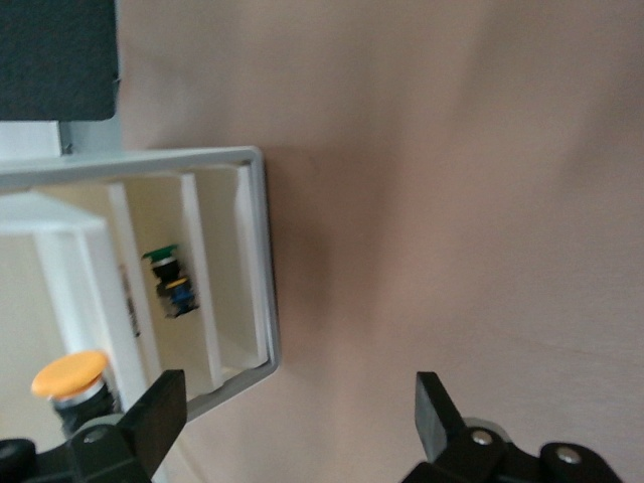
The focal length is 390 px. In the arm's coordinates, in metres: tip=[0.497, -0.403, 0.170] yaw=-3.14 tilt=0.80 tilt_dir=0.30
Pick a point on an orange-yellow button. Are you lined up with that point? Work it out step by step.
Orange-yellow button: pixel (72, 372)
Going straight down, the gripper lands at: (480, 277)
Gap right in the image ≈ -0.210 m
Gap up in the image ≈ -0.068 m
Image right, in the arm's axes = (cos(yaw), sin(yaw)) = (cos(-3.14), sin(-3.14)) = (-1.000, -0.002)
Image up, in the arm's axes = (-sin(yaw), cos(yaw)) = (0.002, -1.000)
Move = gap right × image right + gap up × image up = -0.210 × (-1.000, -0.002) + (-0.068) × (0.002, -1.000) = (0.210, 0.068) m
New position = tip + move = (0.497, -0.403) + (0.210, 0.068) = (0.707, -0.335) m
Length of the move = √(0.210² + 0.068²) = 0.221 m
Lined up (within 0.02 m)? 0.221 ≥ 0.02, so no
